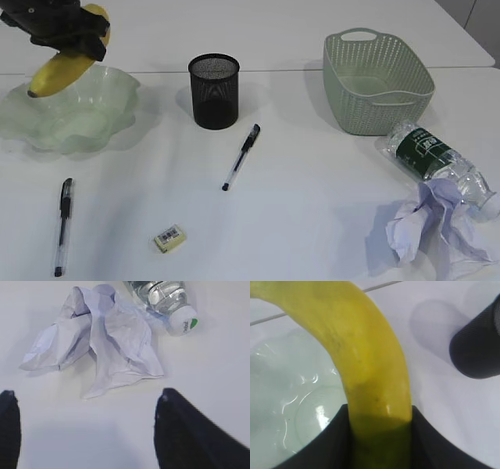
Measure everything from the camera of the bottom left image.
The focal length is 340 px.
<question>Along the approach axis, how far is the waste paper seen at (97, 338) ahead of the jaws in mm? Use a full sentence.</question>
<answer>In the pointing direction, the distance still to close between the jaws and the waste paper seen at (97, 338) is 229 millimetres.</answer>
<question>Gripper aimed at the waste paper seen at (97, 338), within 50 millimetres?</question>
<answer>No.</answer>
